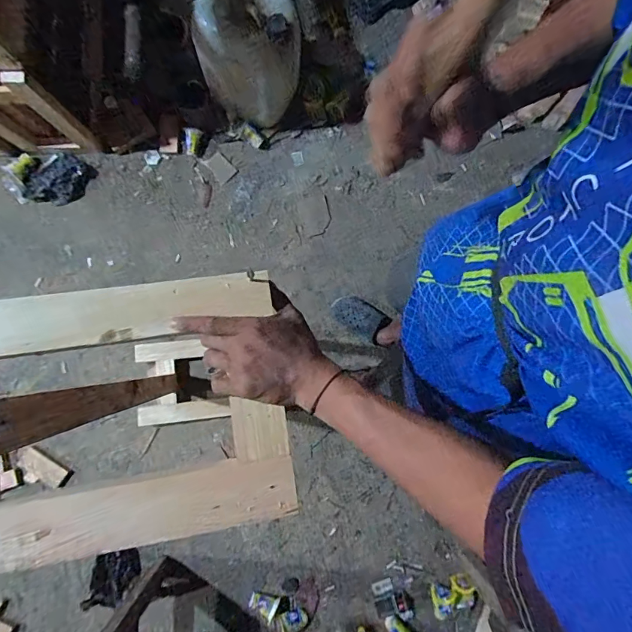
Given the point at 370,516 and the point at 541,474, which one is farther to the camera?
the point at 370,516

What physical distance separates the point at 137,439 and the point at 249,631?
73.3 cm

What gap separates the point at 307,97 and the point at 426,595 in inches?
72.70

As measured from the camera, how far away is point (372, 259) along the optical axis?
1492 millimetres

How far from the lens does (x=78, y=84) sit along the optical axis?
1281mm

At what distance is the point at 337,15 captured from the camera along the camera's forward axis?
1.465m

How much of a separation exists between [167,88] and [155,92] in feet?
0.140

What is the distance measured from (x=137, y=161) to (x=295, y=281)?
73.8cm

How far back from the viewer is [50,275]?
4.614 feet

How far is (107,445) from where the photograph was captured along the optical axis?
4.351 ft

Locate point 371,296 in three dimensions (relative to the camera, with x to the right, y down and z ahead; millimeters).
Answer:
(205, -73, 1440)

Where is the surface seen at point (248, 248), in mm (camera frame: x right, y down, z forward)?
(-254, -252, 1458)

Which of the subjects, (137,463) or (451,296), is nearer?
(451,296)

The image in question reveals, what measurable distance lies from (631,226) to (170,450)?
1.433m

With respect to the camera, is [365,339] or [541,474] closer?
[541,474]

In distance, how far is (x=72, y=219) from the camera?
4.670 ft

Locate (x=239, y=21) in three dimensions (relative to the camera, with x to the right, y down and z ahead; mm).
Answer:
(-216, -826, 1077)

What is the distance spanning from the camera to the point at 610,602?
185 millimetres

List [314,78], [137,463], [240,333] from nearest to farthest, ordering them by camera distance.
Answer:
[240,333], [137,463], [314,78]

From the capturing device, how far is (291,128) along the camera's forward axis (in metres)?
1.512

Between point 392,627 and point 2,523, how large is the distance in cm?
135.2

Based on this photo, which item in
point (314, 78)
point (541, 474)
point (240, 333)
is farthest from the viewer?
point (314, 78)

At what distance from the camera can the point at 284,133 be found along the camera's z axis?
4.940ft
